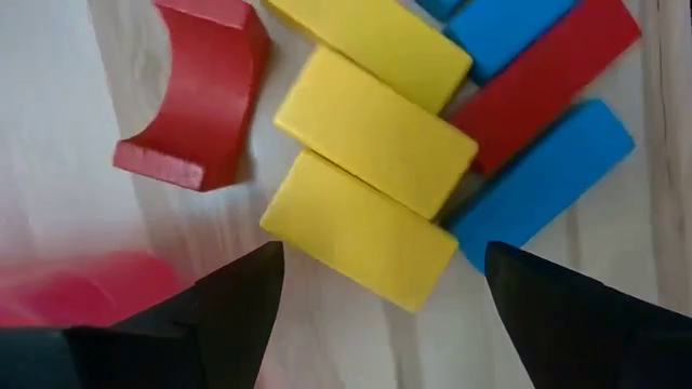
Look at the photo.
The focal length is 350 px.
Within the camera frame, is the yellow block at (x=330, y=215) situated up or down from the red block at (x=515, y=107)?
Answer:
down
in the image, relative to the yellow block at (x=330, y=215), is the blue block at (x=585, y=145) left or right?
Answer:
right
Considering only up and down in the image, which one takes the gripper toward the blue block at (x=585, y=145)?
Answer:
up
Would a person carrying the red block at (x=515, y=107) over to the yellow block at (x=330, y=215) have to move it toward the right or the left side of the photo?
Answer:
left
